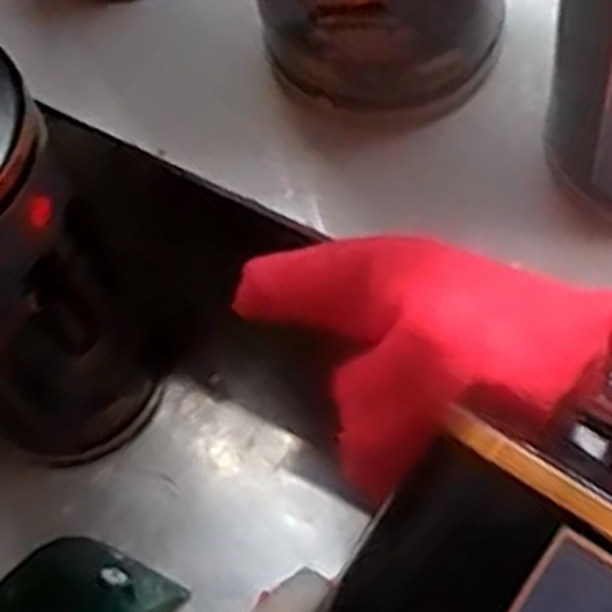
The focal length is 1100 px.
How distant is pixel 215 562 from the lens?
431 mm

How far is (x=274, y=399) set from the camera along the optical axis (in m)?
0.468

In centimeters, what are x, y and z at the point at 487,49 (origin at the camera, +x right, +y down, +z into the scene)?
(5.8, -8.1, 35.9)

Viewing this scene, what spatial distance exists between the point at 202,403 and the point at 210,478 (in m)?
0.033

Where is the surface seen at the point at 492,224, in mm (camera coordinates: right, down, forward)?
(61, -26, 360)

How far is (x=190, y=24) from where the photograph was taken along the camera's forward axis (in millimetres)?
398

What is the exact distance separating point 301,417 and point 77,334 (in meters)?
0.111

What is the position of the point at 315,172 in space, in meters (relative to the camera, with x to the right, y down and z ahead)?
(0.004, -0.044, 0.379)

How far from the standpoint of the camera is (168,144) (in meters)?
0.388

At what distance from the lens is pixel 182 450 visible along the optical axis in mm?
456

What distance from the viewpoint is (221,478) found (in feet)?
1.470

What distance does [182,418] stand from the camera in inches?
18.17

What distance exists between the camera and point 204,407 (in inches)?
18.21

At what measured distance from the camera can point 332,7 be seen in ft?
1.069
